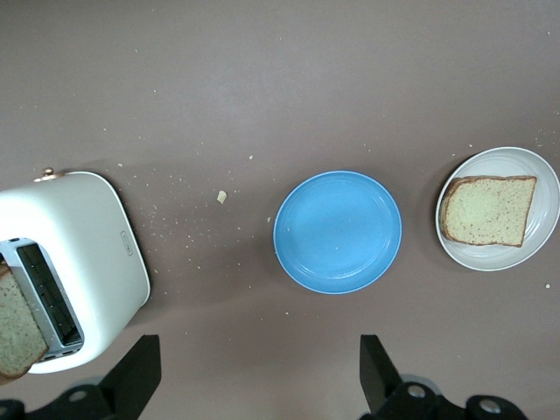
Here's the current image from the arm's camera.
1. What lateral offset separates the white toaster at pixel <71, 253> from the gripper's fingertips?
22.7 centimeters to the left
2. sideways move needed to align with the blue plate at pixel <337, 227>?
9.6 centimeters to the right
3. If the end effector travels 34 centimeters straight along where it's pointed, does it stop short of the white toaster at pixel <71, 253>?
no
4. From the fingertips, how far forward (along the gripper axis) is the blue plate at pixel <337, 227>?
37.6 centimeters
